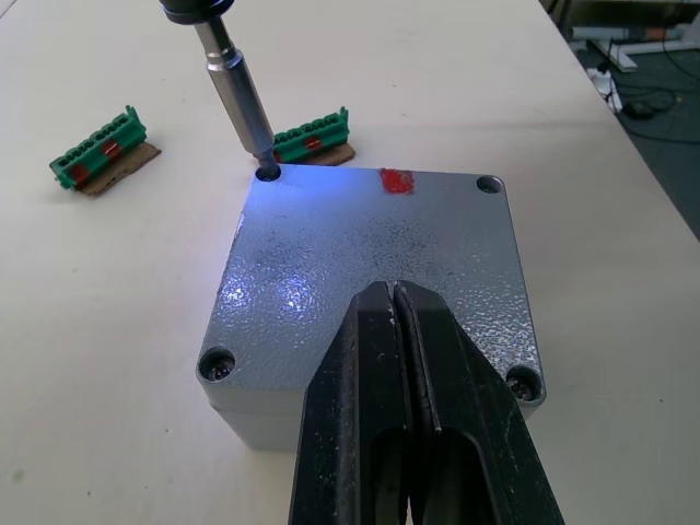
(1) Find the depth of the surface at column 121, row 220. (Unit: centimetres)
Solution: 18.2
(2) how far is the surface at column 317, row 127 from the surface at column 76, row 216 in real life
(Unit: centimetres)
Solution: 11.2
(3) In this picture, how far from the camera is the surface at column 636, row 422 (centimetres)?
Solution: 12.9
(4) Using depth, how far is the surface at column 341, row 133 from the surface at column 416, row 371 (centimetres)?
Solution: 15.4
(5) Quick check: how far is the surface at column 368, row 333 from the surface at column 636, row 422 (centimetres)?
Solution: 10.2
